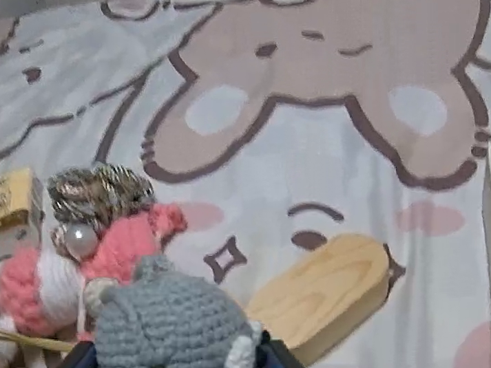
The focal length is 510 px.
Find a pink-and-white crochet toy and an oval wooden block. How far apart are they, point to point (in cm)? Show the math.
Pink-and-white crochet toy: pixel (64, 278), depth ~ 27.8 cm
Oval wooden block: pixel (322, 299), depth ~ 26.0 cm
Offset across the image ~ 13.9 cm
Depth offset = 27.8 - 26.0 = 1.8 cm
Straight-line distance = sqrt(offset across the image**2 + depth offset**2) = sqrt(13.9**2 + 1.8**2) = 14.0 cm
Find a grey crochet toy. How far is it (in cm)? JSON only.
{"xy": [171, 344], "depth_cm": 12.0}
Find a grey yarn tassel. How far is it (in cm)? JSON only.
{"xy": [98, 192], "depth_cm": 30.5}
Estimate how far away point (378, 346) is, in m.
0.249
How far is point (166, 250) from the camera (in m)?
0.337
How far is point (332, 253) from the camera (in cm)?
27.9
